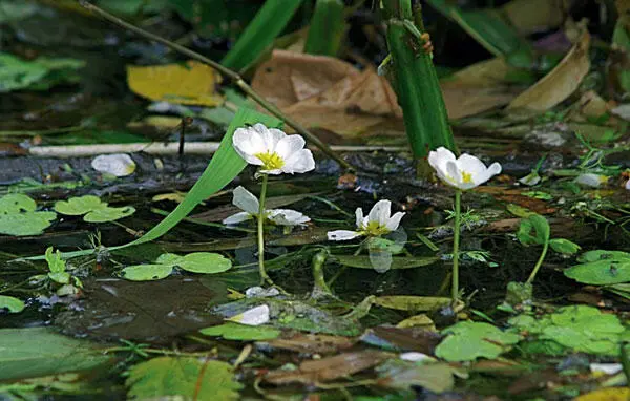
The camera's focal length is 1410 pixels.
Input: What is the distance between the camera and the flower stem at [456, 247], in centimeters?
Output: That's 31.9 cm.
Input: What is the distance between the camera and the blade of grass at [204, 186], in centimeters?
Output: That's 35.5 cm.
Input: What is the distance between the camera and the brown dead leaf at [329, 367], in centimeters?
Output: That's 29.4 cm.
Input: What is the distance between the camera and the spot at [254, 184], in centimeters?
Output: That's 42.1 cm.
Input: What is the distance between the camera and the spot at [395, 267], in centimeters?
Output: That's 34.7 cm.
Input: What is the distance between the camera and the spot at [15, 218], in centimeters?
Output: That's 38.7 cm.
